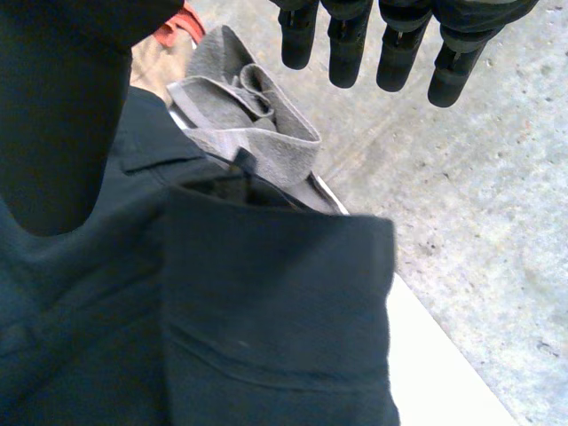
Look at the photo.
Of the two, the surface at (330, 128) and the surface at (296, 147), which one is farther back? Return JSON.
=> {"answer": "surface at (330, 128)"}
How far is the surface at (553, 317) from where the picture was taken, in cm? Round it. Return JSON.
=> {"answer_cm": 50}
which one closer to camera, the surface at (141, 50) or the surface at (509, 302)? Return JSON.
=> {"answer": "surface at (141, 50)"}
